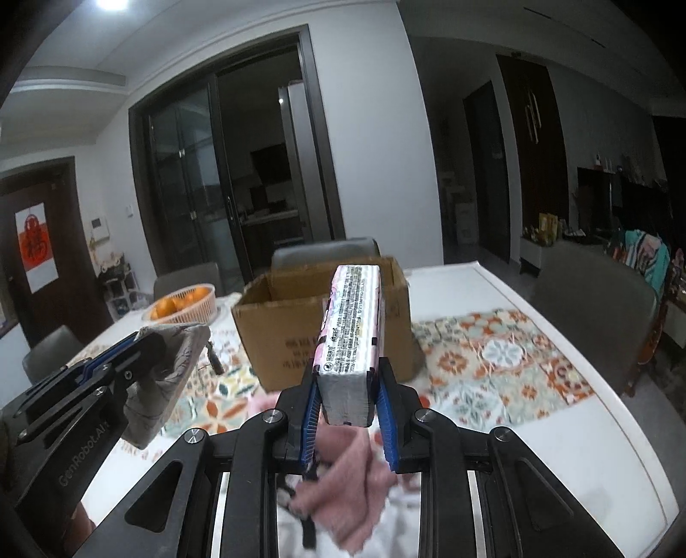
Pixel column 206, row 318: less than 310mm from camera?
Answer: No.
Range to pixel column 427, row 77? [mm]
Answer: 2512mm.
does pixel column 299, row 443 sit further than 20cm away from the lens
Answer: No.
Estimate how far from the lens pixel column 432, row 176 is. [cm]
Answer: 137.1cm.
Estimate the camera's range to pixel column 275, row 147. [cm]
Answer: 316.7cm.
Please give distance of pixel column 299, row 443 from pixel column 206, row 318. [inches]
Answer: 27.6in.
